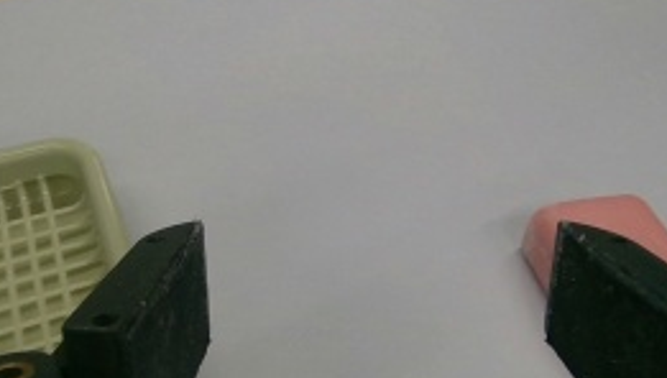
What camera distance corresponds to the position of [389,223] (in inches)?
10.06

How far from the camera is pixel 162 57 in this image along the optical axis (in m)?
0.326

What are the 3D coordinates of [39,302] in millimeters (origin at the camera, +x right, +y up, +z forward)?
(-106, -41, 194)

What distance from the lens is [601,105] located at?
0.331 metres

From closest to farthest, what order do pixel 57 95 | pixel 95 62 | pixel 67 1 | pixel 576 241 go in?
pixel 576 241
pixel 57 95
pixel 95 62
pixel 67 1

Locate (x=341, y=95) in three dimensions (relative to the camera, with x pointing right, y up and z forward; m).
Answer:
(0.004, 0.052, 0.316)

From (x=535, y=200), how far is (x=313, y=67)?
0.147m

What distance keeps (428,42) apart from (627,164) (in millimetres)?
140

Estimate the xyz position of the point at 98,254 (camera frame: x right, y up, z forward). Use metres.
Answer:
(-0.090, -0.025, 0.207)

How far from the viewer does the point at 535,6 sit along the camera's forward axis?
0.405 m

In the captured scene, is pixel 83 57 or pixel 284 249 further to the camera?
pixel 83 57

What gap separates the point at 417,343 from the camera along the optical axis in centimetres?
21.4

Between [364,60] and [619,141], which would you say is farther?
[364,60]

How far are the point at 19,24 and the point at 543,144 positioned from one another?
0.315 m

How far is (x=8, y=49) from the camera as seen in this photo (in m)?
0.320

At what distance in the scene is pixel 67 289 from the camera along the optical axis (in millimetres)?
199

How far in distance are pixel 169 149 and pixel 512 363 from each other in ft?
0.608

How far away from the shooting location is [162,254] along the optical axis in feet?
0.286

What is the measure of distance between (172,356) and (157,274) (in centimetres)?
1.3

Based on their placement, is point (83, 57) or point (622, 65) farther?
point (622, 65)

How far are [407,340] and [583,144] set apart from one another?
6.44 inches

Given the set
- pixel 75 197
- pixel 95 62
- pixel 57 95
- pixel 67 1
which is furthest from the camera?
pixel 67 1

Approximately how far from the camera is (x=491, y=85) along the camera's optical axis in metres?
0.335
